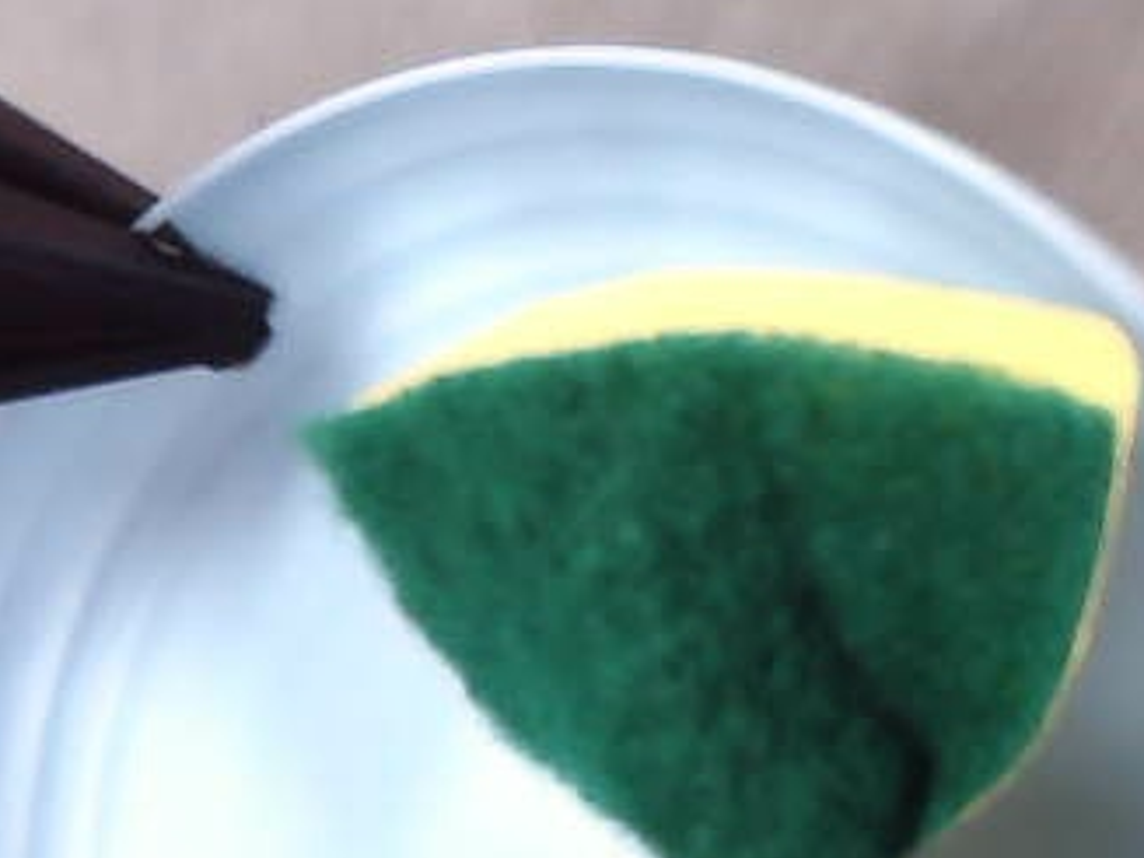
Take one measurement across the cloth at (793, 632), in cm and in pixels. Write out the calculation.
Actual size ~ 5.5 cm
Edges: (383, 561), (1069, 681)
Size in the image = sqrt((1069 - 383)**2 + (681 - 561)**2) = 696 px
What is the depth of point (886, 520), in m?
0.119
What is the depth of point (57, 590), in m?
0.230
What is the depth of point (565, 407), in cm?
11.6
